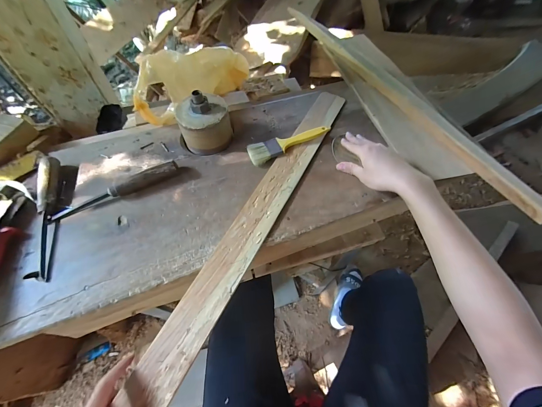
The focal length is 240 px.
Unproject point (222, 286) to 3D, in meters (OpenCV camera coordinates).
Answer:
(-0.074, 0.125, 0.371)

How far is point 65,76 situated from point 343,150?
71.0cm

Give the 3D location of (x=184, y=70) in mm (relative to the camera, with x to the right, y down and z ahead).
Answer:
(-186, -282, 520)

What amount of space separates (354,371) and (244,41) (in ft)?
6.279

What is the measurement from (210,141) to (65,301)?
13.66 inches

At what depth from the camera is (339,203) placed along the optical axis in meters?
0.447

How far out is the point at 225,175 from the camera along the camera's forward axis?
0.483 meters

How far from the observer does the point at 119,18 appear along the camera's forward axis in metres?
1.552

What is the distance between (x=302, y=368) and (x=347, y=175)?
67.0cm

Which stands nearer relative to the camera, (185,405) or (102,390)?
(102,390)

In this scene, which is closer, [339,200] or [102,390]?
[102,390]

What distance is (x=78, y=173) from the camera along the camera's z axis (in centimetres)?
48.1

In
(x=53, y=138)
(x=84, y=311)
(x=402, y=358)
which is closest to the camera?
(x=84, y=311)

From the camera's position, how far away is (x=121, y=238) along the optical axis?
41.7cm

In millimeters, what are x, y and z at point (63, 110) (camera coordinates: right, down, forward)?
(-582, -259, 683)

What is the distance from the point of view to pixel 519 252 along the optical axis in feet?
3.547

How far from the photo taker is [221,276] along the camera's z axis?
1.239 feet

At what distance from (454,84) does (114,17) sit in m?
2.281

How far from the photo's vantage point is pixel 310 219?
0.435 m

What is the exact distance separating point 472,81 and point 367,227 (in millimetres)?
1833

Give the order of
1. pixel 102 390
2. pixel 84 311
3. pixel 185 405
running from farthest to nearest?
pixel 185 405, pixel 84 311, pixel 102 390

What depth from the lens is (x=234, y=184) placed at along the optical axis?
1.544 ft

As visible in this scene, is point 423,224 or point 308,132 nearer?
point 423,224
